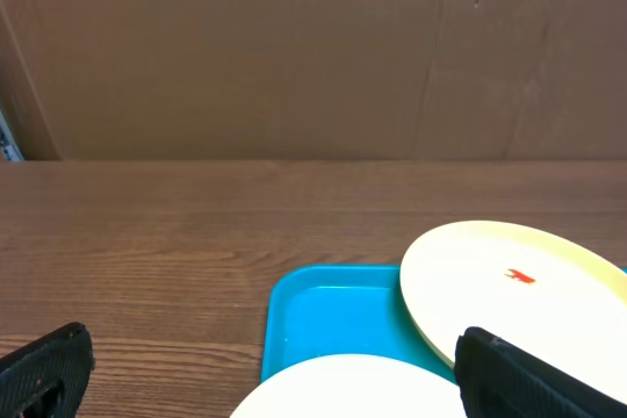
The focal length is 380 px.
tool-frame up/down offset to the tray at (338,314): 14.8 cm down
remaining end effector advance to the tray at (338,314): 17.7 cm
